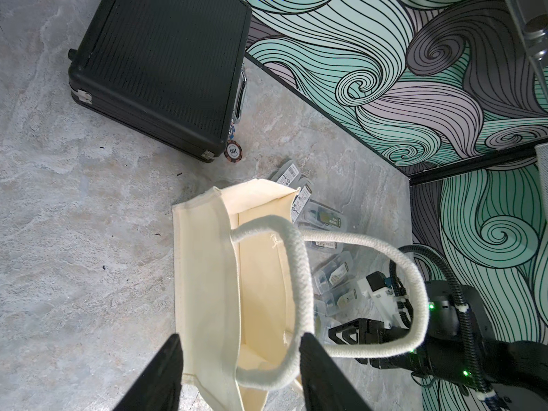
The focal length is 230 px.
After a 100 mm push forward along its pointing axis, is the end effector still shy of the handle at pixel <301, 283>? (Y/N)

N.

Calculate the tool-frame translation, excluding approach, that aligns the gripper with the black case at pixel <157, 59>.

119 mm to the left, 119 mm up.

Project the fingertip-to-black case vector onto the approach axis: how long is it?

About 321 mm.

